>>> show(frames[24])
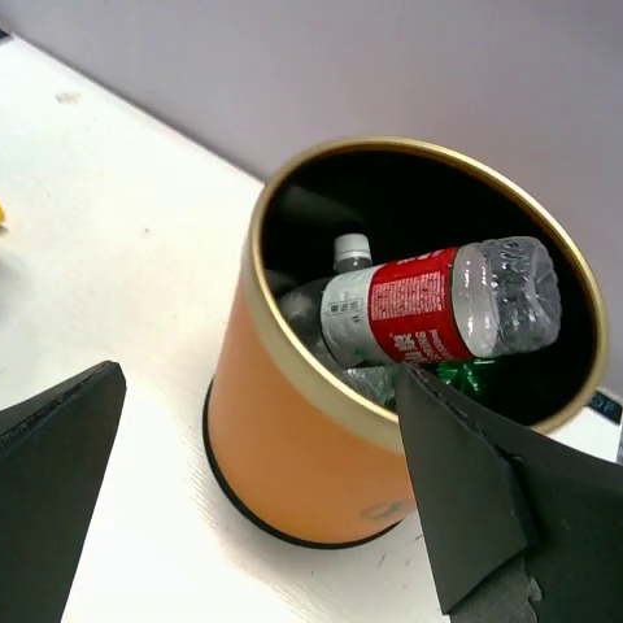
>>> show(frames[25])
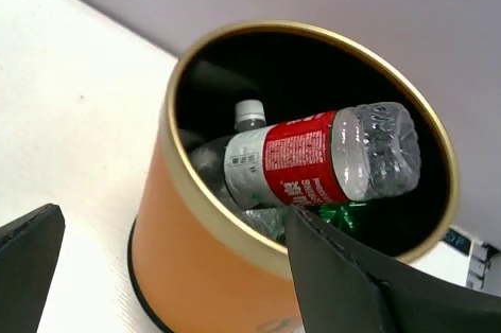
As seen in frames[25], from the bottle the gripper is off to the left.
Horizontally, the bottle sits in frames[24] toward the right.
